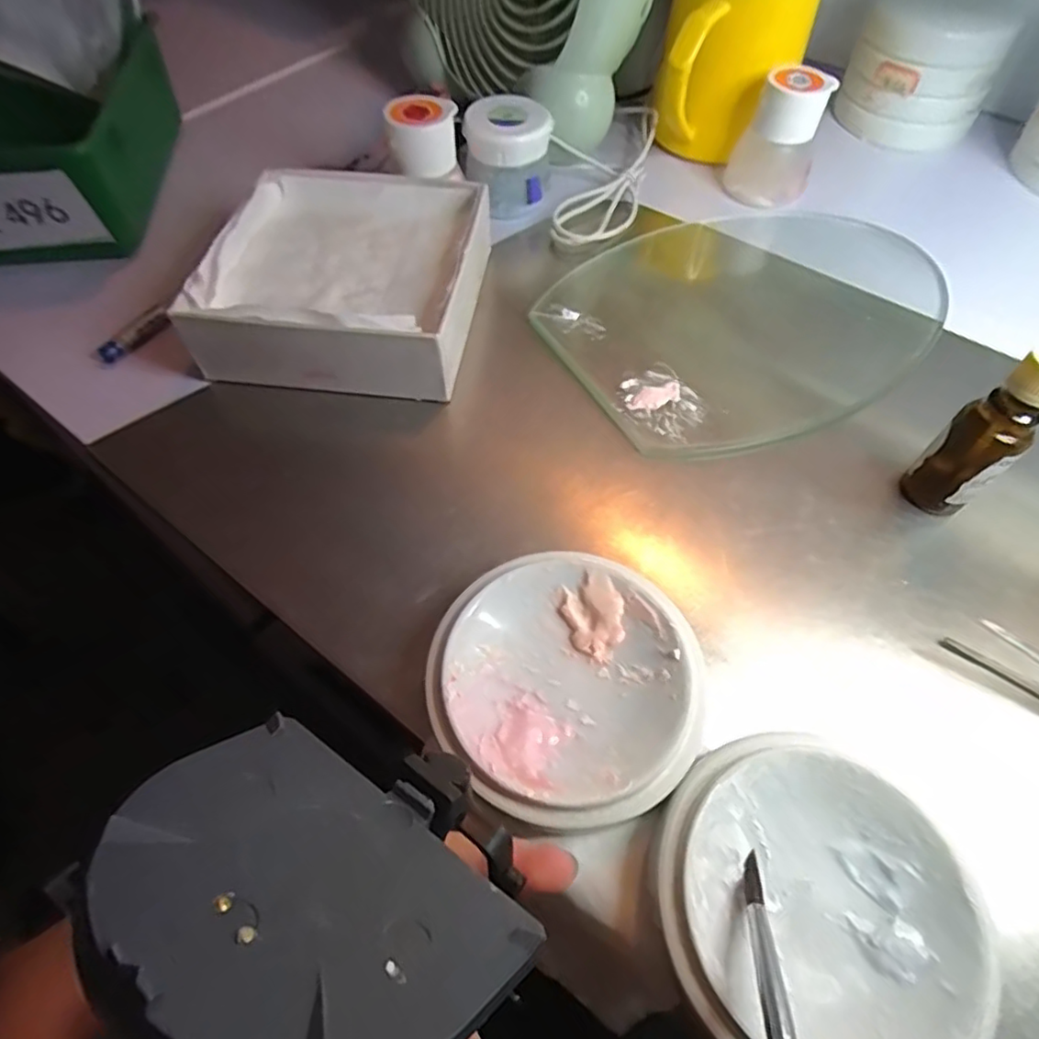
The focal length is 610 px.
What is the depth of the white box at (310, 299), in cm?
31.3
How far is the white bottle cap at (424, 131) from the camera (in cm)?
33.3
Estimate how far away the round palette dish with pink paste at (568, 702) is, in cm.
20.9
